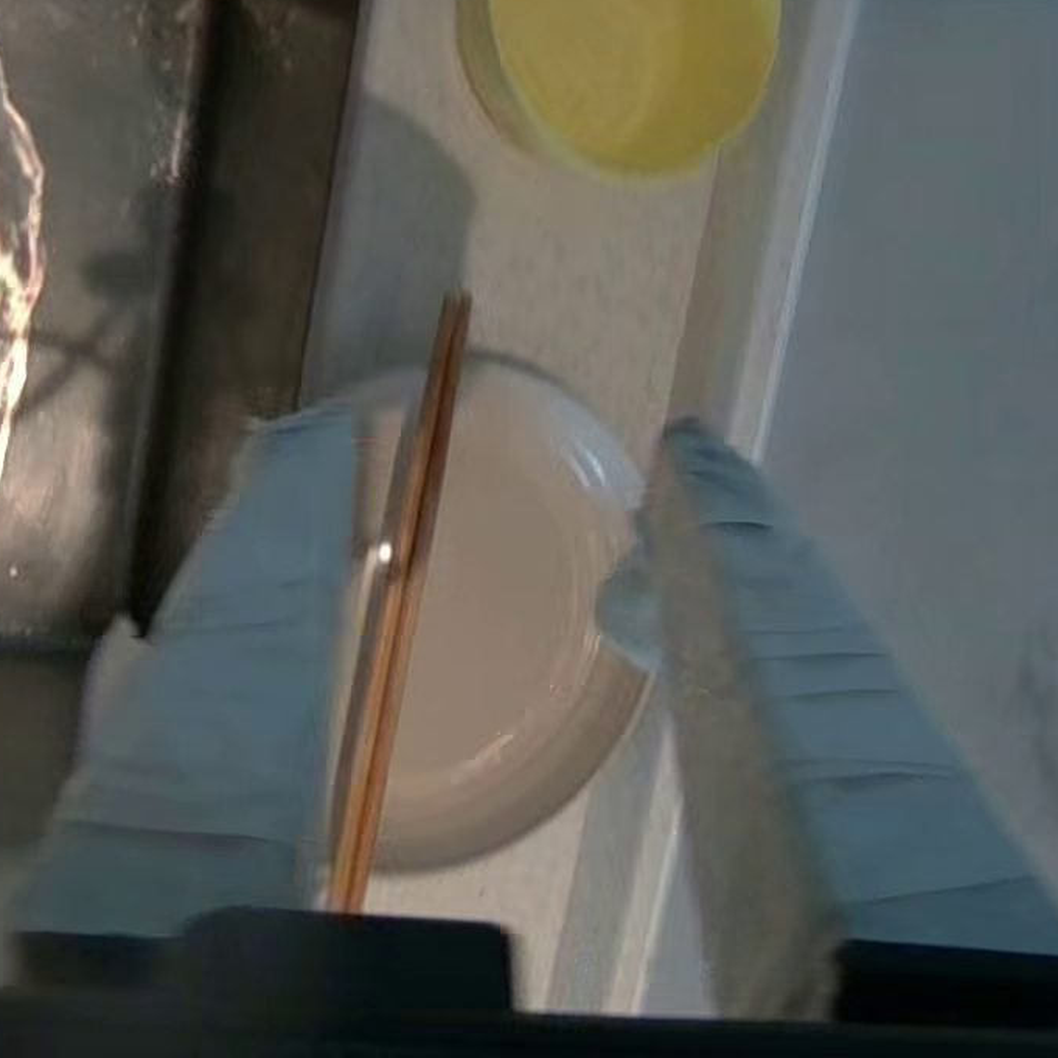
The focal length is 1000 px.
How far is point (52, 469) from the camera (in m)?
0.549
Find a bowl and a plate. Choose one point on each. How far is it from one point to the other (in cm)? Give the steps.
Bowl: at (625, 42), depth ~ 38.8 cm
Plate: at (496, 625), depth ~ 40.2 cm
Difference in the image plane ~ 23.3 cm
Depth difference = 40.2 - 38.8 = 1.4 cm
Distance = sqrt(difference in the image plane**2 + depth difference**2) = sqrt(23.3**2 + 1.4**2) = 23.3 cm
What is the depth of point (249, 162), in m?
0.464
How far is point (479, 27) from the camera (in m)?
0.354
